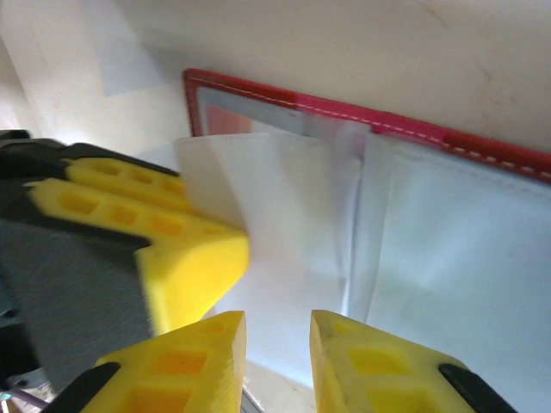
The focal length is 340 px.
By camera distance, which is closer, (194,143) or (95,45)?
(194,143)

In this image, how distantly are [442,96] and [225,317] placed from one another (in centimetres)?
7.0

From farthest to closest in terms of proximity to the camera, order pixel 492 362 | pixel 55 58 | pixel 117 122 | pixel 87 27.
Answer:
pixel 55 58
pixel 117 122
pixel 87 27
pixel 492 362

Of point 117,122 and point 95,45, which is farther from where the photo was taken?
point 117,122

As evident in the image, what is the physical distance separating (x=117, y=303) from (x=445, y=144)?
3.47 inches

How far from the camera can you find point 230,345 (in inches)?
2.77

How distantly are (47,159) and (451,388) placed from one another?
0.125 metres

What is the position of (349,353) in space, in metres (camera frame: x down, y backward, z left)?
(0.030, -0.069, -0.016)

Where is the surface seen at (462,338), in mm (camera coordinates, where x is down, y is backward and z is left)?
(31, -78, -44)

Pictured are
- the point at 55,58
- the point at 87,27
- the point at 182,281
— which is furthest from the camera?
the point at 55,58

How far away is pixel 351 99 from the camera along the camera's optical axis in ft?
0.281

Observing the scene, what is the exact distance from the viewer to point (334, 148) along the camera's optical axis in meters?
0.092

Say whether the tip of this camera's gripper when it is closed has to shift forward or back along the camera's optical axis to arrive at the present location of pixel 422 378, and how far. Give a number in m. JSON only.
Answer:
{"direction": "back", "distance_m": 0.035}

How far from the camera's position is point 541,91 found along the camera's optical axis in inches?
2.25

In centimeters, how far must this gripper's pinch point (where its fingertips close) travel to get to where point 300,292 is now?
3.0

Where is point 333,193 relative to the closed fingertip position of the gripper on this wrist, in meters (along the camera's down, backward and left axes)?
(-0.037, -0.002, -0.016)

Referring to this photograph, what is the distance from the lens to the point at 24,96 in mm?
520

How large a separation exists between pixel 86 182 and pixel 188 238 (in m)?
0.041

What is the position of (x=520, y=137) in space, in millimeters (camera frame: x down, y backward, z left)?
(-13, -62, -46)

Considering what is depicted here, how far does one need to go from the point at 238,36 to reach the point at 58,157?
7.2cm

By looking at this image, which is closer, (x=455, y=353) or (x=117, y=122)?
(x=455, y=353)

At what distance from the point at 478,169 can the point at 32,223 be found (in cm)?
9.9

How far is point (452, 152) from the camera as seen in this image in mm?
70

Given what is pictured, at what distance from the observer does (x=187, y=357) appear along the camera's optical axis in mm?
72

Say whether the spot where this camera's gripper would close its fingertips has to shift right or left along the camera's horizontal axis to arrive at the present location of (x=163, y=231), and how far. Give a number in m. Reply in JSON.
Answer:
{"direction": "left", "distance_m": 0.034}

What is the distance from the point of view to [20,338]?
9.9 cm

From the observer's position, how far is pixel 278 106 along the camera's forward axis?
0.344ft
